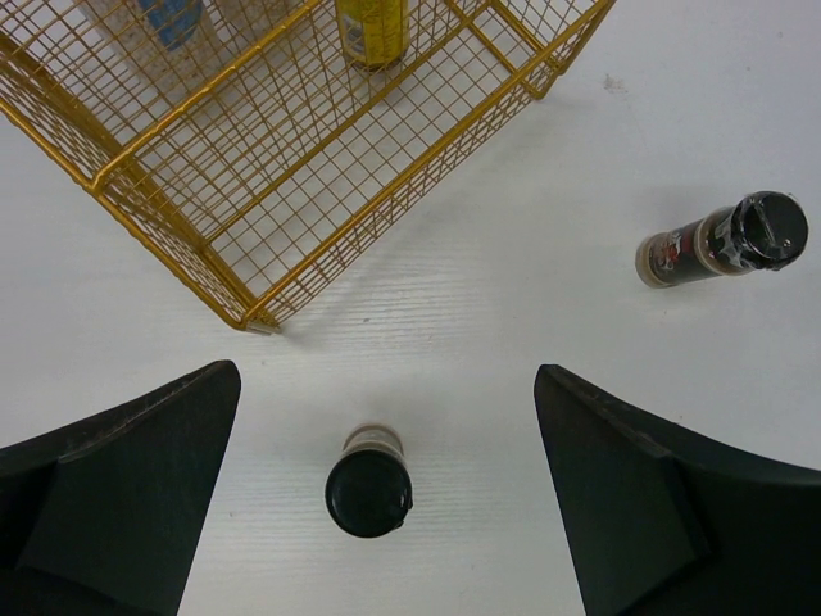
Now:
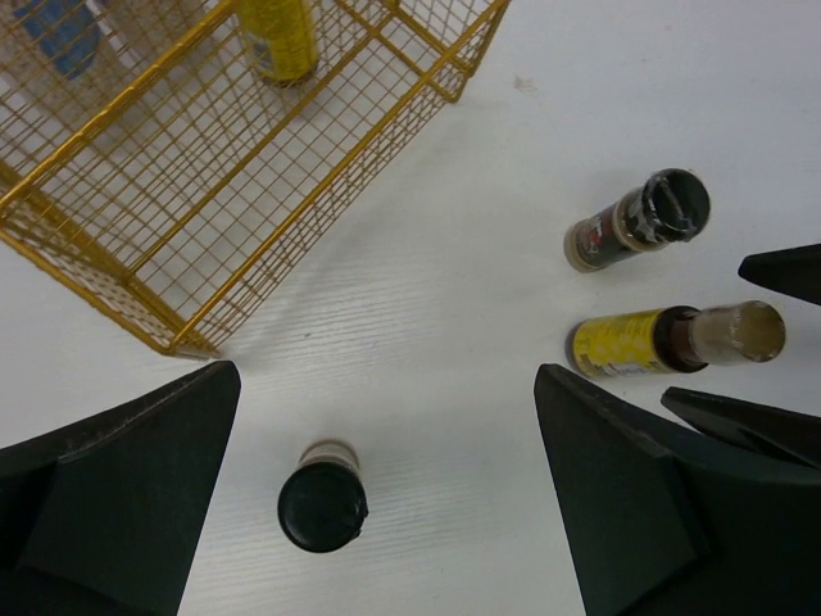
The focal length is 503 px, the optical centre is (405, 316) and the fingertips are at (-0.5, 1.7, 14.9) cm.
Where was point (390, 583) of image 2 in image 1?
[420, 572]
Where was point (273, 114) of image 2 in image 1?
[358, 99]
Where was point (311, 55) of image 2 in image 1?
[402, 41]
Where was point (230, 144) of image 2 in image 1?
[313, 125]
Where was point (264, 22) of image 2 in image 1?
[363, 6]
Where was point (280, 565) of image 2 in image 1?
[315, 539]
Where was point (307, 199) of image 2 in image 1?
[386, 190]
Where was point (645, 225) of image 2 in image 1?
[732, 248]
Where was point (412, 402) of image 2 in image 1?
[461, 397]
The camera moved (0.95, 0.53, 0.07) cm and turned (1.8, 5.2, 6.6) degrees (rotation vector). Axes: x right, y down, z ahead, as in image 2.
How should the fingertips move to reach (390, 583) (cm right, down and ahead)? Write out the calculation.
Same point in image 1: (420, 572)
Lens distortion: small
With the camera's turn undone = (420, 572) rotated by (-1.8, -5.2, -6.6) degrees = (405, 591)
Disparity in x = 405 - 390 = 15 px
Pixels from centre = 405 - 405 = 0 px
Depth = (focal length * move right - pixels from centre * move ahead) / disparity = (503 * 0.95 - 0 * 0.07) / 15 = (477.85 - 0) / 15 = 477.85 / 15 = 31.9 cm
Right of the camera ≈ -0.9 cm
Down from the camera ≈ 17.1 cm
From the fingertips = (right, down, depth) - fingertips = (-0.9, 17.1, 31.9) - (-0.5, 1.7, 14.9) = (-0.4, 15.4, 17.0) cm
Would the fingertips close on that exact spot? no
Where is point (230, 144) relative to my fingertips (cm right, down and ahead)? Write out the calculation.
Same point in image 1: (313, 125)
Lens distortion: small
With the camera's turn undone = (313, 125) rotated by (-1.8, -5.2, -6.6) degrees = (245, 153)
Disparity in x = 245 - 230 = 15 px
Pixels from centre = 245 - 405 = -160 px
Depth = (focal length * move right - pixels from centre * move ahead) / disparity = (503 * 0.95 - (-160) * 0.07) / 15 = (477.85 - (-11.2)) / 15 = 489.05 / 15 = 32.6 cm
Right of the camera = (x - centre x) * depth / focal length = (230 - 405) * 32.6 / 503 = -11.3 cm
Down from the camera = (y - centre y) * depth / focal length = (144 - 316) * 32.6 / 503 = -11.1 cm
From the fingertips = (right, down, depth) - fingertips = (-11.3, -11.1, 32.6) - (-0.5, 1.7, 14.9) = (-10.8, -12.8, 17.7) cm
Would the fingertips close on that exact spot? no
